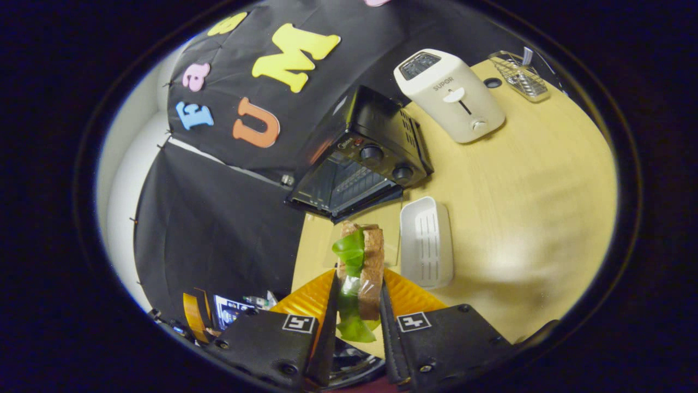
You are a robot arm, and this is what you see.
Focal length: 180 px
depth to the sandwich located at (x=361, y=273): 111 mm
depth to the point at (x=365, y=304): 98 mm
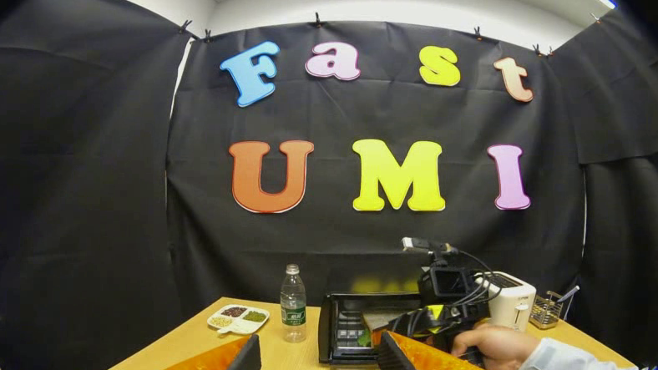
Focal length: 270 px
depth to the point at (x=316, y=122): 983 mm
depth to the point at (x=432, y=357): 93 mm
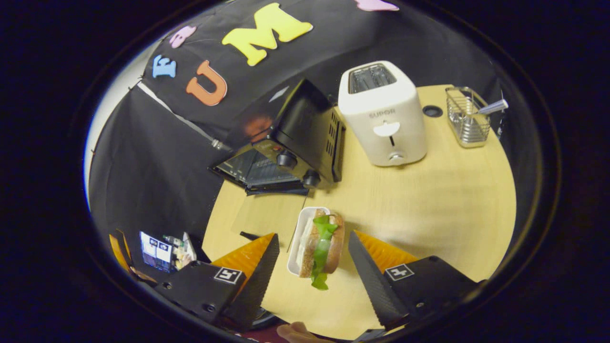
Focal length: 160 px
depth to the point at (x=230, y=127): 807 mm
depth to the point at (x=297, y=159): 248 mm
